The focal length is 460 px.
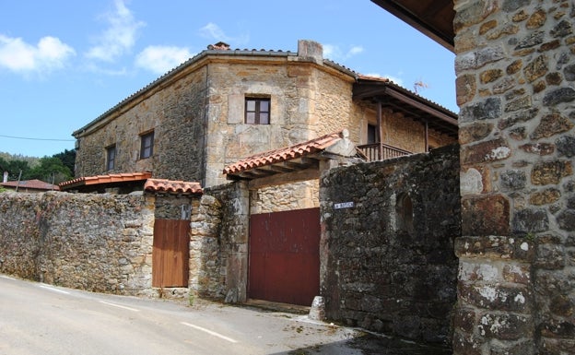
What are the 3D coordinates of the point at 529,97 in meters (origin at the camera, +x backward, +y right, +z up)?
(-3.32, 1.75, 0.58)

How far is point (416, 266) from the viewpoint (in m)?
6.32

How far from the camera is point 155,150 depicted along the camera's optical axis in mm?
14633

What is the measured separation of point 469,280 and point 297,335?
3.47 meters

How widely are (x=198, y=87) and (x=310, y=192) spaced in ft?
14.7

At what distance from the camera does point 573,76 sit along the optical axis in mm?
3115

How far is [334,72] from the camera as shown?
13008mm

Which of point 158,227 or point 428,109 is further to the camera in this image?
point 428,109

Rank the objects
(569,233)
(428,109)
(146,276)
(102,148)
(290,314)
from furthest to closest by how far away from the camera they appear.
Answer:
(102,148) → (428,109) → (146,276) → (290,314) → (569,233)

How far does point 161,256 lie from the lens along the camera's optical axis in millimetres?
9805

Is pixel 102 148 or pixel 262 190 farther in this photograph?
pixel 102 148

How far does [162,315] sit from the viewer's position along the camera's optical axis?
23.7ft

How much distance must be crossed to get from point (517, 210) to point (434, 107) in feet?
39.1

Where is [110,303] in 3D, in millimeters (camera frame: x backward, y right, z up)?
(-8078, -3113, -2216)

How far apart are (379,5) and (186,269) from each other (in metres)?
7.31

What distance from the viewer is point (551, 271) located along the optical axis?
122 inches

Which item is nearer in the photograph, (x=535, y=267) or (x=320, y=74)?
(x=535, y=267)

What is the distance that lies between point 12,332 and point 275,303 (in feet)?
15.4

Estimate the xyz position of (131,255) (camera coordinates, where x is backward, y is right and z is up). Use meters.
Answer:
(-9.45, -3.21, -1.61)

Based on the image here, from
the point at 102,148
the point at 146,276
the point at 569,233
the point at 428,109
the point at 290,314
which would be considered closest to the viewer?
the point at 569,233

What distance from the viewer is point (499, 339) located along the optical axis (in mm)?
3150

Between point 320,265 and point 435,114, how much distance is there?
28.3 feet

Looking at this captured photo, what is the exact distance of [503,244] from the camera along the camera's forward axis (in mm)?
3215
